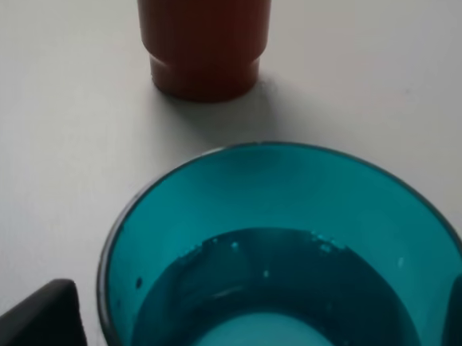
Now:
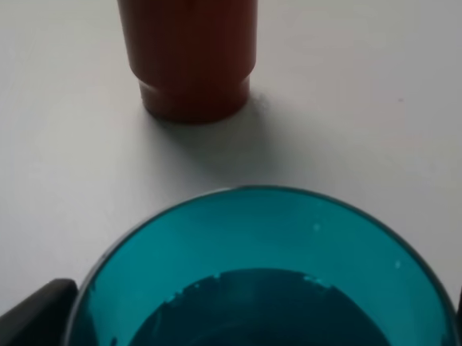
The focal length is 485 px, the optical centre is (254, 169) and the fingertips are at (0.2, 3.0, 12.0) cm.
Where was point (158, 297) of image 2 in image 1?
[179, 247]
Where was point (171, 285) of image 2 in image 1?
[188, 236]
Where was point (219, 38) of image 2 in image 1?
[233, 17]
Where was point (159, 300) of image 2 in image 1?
[180, 250]
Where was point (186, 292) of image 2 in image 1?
[205, 246]
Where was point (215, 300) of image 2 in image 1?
[228, 256]
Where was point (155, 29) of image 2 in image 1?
[171, 3]
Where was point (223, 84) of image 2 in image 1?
[234, 64]
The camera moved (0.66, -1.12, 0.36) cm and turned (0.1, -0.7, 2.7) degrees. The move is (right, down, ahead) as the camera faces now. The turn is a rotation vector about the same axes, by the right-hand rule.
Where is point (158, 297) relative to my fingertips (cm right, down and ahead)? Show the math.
Match in image 1: (179, 247)
Lens distortion: small
Corrected for the turn = (179, 247) rotated by (-0.1, 0.7, -2.7) degrees = (189, 251)
Disparity in y = 251 - 297 = -46 px
Pixels from centre = 251 - 169 = 82 px
Depth = (focal length · move down - pixels from centre · move ahead) / disparity = (485 · (-1.12) - 82 · 0.36) / (-46) = (-543.2 - 29.52) / (-46) = -572.72 / (-46) = 12.5 cm
Right of the camera = (x - centre x) · depth / focal length = (158 - 254) · 12.5 / 485 = -2.5 cm
Down from the camera = (y - centre y) · depth / focal length = (297 - 169) · 12.5 / 485 = 3.3 cm
Offset = (right, down, depth) - fingertips = (-2.5, 3.3, 12.5) - (0.2, 3.0, 12.0) = (-2.7, 0.3, 0.5) cm
Between the fingers? maybe
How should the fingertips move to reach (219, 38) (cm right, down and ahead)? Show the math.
Match in image 1: (233, 17)
Lens distortion: small
Corrected for the turn = (233, 17) rotated by (-0.1, 0.7, -2.7) degrees = (232, 19)
Disparity in y = 19 - 38 = -19 px
Pixels from centre = 19 - 169 = -150 px
Depth = (focal length · move down - pixels from centre · move ahead) / disparity = (485 · (-1.12) - (-150) · 0.36) / (-19) = (-543.2 - (-54)) / (-19) = -489.2 / (-19) = 25.7 cm
Right of the camera = (x - centre x) · depth / focal length = (219 - 254) · 25.7 / 485 = -1.9 cm
Down from the camera = (y - centre y) · depth / focal length = (38 - 169) · 25.7 / 485 = -6.9 cm
Offset = (right, down, depth) - fingertips = (-1.9, -6.9, 25.7) - (0.2, 3.0, 12.0) = (-2.1, -9.9, 13.7) cm
Between the fingers? no
